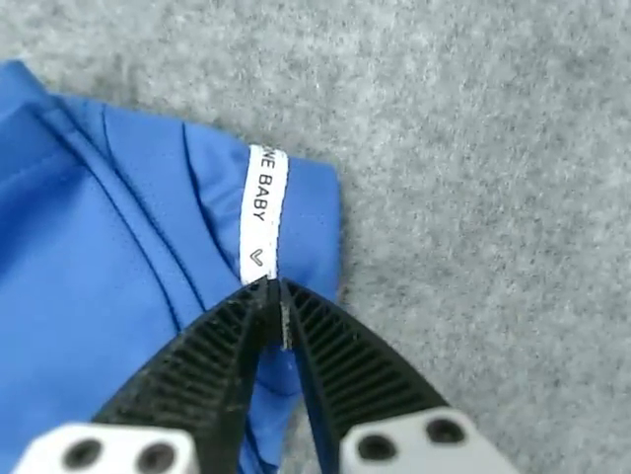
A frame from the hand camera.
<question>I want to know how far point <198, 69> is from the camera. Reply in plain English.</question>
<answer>It's 13.6 centimeters away.</answer>
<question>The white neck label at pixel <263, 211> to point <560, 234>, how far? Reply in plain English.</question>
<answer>Approximately 10.2 centimeters.</answer>
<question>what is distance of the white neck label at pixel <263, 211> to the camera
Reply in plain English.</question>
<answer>The depth is 13.3 centimeters.</answer>
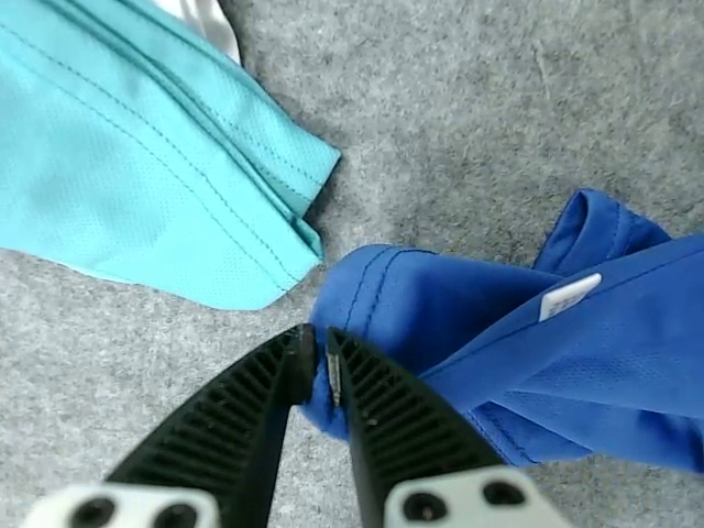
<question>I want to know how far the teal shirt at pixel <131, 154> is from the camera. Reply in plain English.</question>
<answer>It's 14.8 centimeters away.</answer>
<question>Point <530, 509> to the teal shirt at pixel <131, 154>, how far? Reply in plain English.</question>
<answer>Approximately 13.4 centimeters.</answer>
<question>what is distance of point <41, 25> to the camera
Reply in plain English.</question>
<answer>The depth is 12.5 centimeters.</answer>
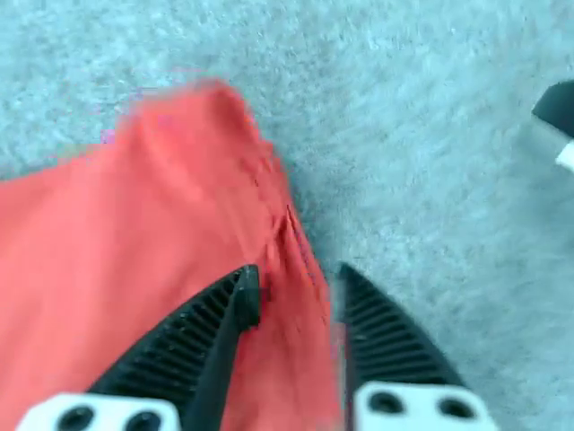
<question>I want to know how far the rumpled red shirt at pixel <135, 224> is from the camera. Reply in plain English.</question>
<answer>It's 16.9 centimeters away.</answer>
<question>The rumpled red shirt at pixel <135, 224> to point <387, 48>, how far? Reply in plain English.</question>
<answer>Approximately 16.8 centimeters.</answer>
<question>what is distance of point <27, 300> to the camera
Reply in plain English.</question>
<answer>The depth is 16.1 centimeters.</answer>
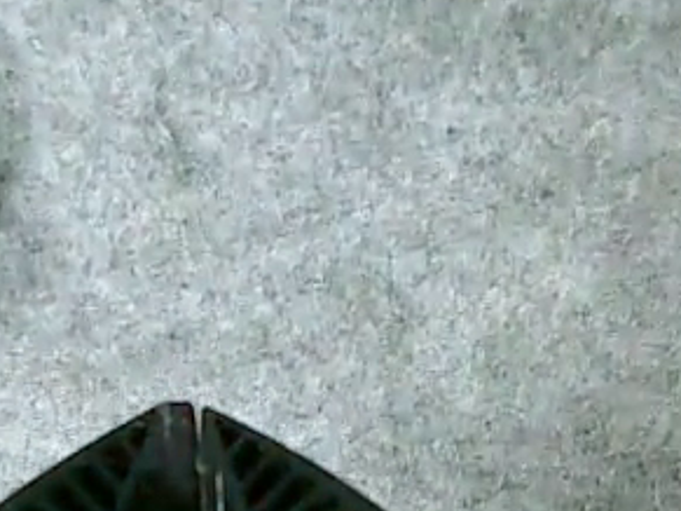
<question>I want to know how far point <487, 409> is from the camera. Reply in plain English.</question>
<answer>It's 21.8 centimeters away.</answer>
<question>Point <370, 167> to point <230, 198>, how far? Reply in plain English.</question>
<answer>Approximately 2.7 centimeters.</answer>
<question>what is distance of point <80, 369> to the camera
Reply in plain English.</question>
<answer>The depth is 20.9 centimeters.</answer>
